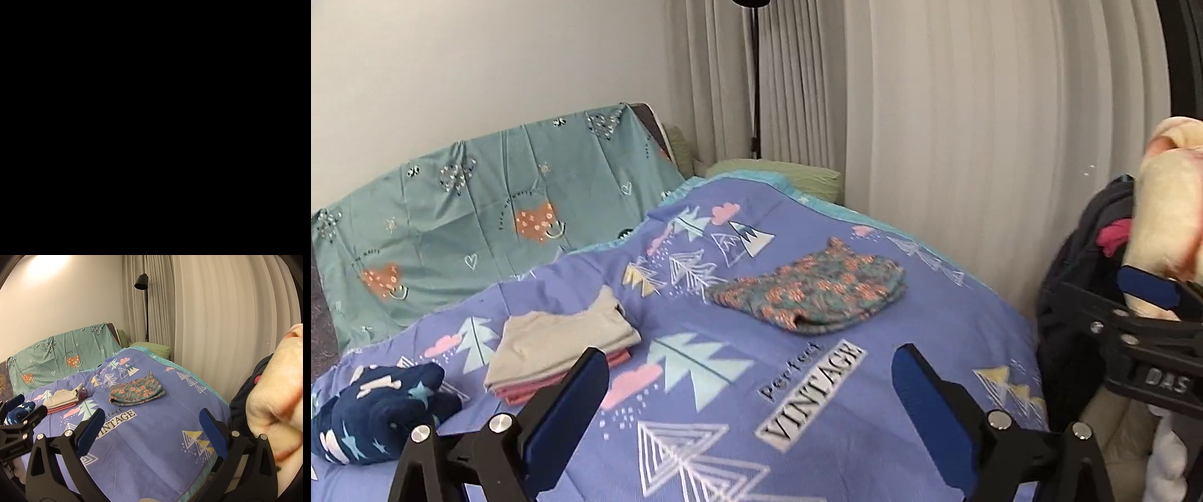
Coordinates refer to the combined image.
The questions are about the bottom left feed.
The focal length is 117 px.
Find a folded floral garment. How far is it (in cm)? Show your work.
Pixel: (136, 392)
Edges: (109, 401), (160, 382)
Apparent span = √((160 − 109)² + (401 − 382)²) = 54 px
True span ≈ 19.9 cm
Depth = focal length × true span ÷ apparent span = 117 × 19.9 ÷ 54 = 43.1 cm
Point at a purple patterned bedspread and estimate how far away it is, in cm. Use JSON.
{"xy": [151, 435], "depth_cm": 30.0}
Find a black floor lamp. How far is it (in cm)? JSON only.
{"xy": [142, 281], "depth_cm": 77.6}
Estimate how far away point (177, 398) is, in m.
0.466
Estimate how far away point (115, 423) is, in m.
0.328
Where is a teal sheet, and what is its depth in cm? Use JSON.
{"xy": [56, 358], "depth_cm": 87.4}
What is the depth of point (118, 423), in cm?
32.6
